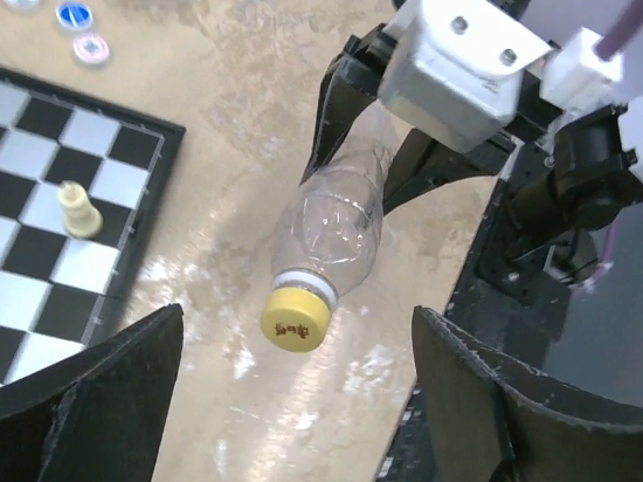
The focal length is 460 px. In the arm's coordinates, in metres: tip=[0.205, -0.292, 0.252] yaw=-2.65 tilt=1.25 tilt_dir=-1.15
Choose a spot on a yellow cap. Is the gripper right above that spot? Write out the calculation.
Yellow cap: at (296, 317)
Going straight down, the gripper lands at: (268, 347)
Offset right in the picture ≈ 0.009 m
Offset up in the picture ≈ 0.010 m
Picture right, in the arm's axes = (cos(yaw), sin(yaw)) = (cos(-2.65), sin(-2.65)) = (-0.882, -0.472)
Picture up, in the arm's axes = (-sin(yaw), cos(yaw)) = (0.472, -0.882)
Move = offset right × picture right + offset up × picture up = 0.009 × (-0.882, -0.472) + 0.010 × (0.472, -0.882) = (-0.003, -0.013) m
Goal = tip + move = (0.205, -0.292) + (-0.003, -0.013) = (0.202, -0.305) m
Length of the move = √((-0.003)² + (-0.013)²) = 0.013 m
Lined up (within 0.02 m)? 0.013 < 0.02, so yes
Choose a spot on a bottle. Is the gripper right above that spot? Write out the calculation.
Bottle: at (327, 236)
Going straight down, the gripper lands at: (268, 347)
Offset right in the picture ≈ 0.025 m
Offset up in the picture ≈ 0.051 m
Picture right, in the arm's axes = (cos(yaw), sin(yaw)) = (cos(-2.65), sin(-2.65)) = (-0.882, -0.472)
Picture up, in the arm's axes = (-sin(yaw), cos(yaw)) = (0.472, -0.882)
Move = offset right × picture right + offset up × picture up = 0.025 × (-0.882, -0.472) + 0.051 × (0.472, -0.882) = (0.002, -0.057) m
Goal = tip + move = (0.205, -0.292) + (0.002, -0.057) = (0.207, -0.349) m
Length of the move = √(0.002² + (-0.057)²) = 0.057 m
Lined up (within 0.02 m)? 0.057 ≥ 0.02, so no
